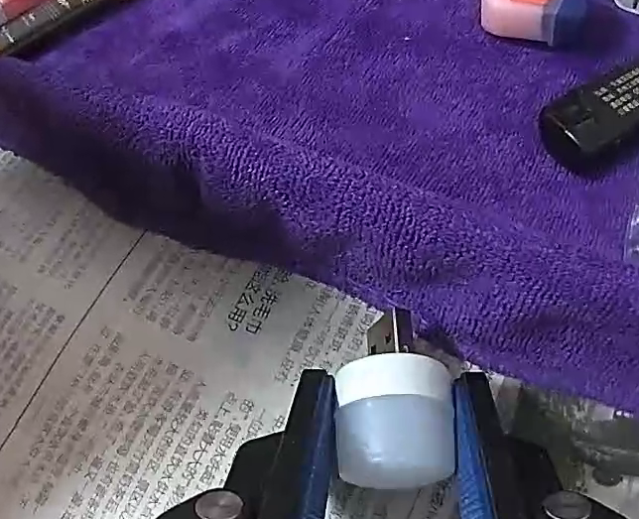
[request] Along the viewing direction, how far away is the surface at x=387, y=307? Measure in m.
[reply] 0.132 metres.
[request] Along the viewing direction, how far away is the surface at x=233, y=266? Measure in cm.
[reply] 15.1 centimetres.
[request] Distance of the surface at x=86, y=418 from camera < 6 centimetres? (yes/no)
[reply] No.
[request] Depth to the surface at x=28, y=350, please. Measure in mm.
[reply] 143 millimetres.
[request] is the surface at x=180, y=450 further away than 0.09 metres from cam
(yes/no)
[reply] Yes.
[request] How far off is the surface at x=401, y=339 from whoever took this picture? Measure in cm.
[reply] 12.0 centimetres.
